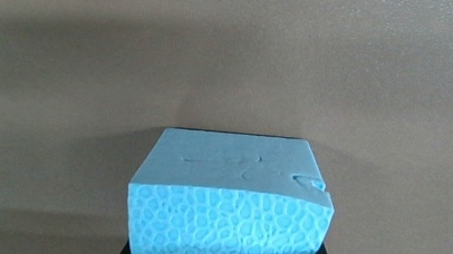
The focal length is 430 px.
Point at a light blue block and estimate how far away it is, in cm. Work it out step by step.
Pixel: (231, 208)
Edge pixels: (131, 241), (323, 241)
Size in pixels = 323 - 131 = 192 px
Physical size ≈ 5.7 cm
Distance = focal length × physical size / size in pixels = 430 × 5.7 / 192 = 12.8 cm
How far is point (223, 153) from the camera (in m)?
0.15
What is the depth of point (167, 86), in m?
0.18
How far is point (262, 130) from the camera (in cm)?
18.5
